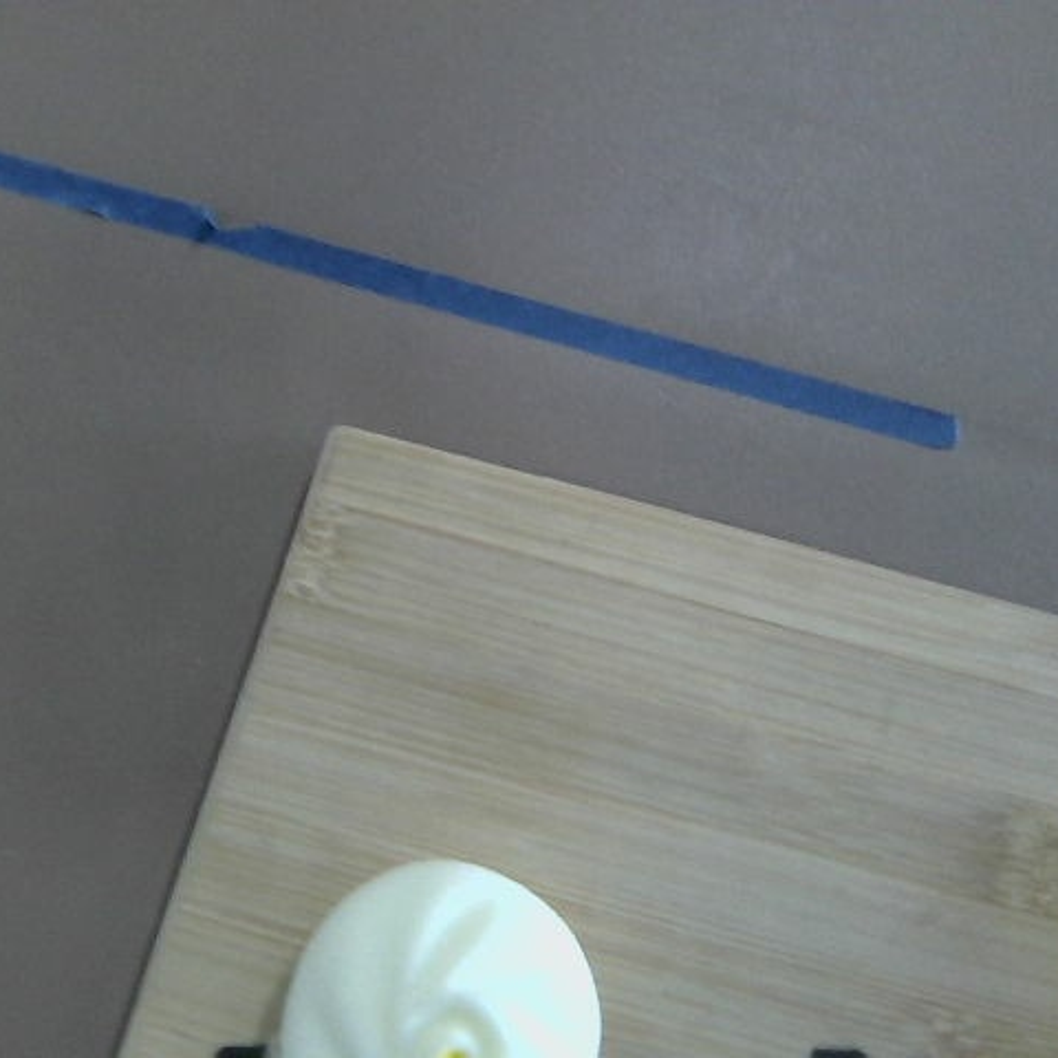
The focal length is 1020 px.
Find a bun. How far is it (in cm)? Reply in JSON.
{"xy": [444, 970], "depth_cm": 18.1}
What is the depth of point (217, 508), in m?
0.244
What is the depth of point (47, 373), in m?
0.251
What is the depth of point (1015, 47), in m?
0.283
